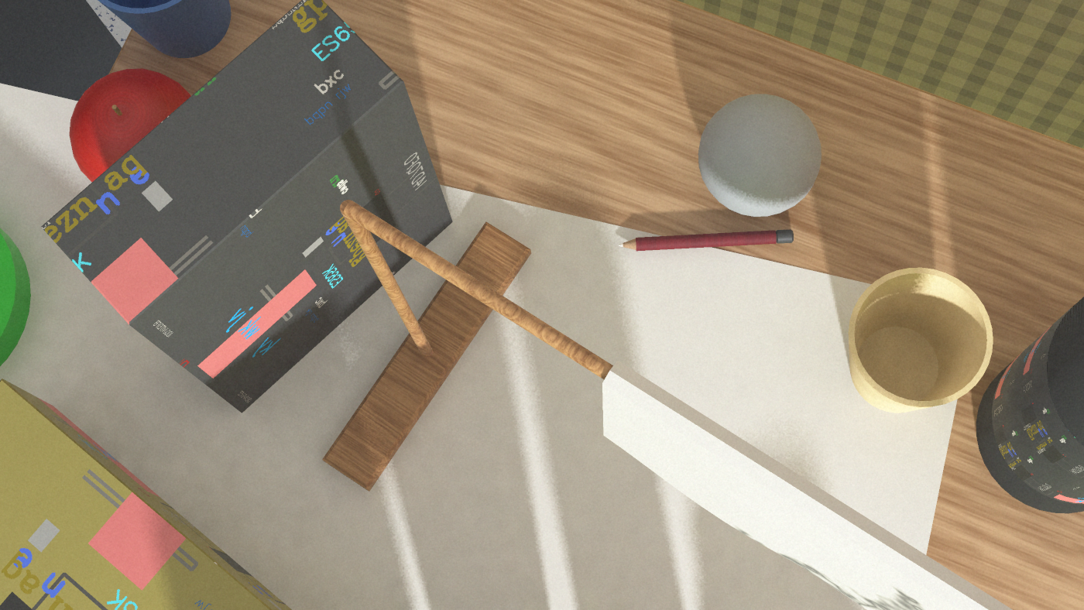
From the ball at (759, 155) to the pen at (710, 240) it is 0.069 meters.
Comparing the cup at (917, 340) and pixel (182, 150), the more distant object is the cup at (917, 340).
The depth of the ball at (759, 155) is 0.870 meters.
Straight-line distance, the cup at (917, 340) to the box at (258, 205): 0.383 meters.
The range from the camera to pixel (318, 320) is 0.892 meters.
Of the pen at (710, 240) and the box at (258, 205), the one nearer the lens is the box.
Measured from the camera, pixel (73, 90) is 1.558 meters away.
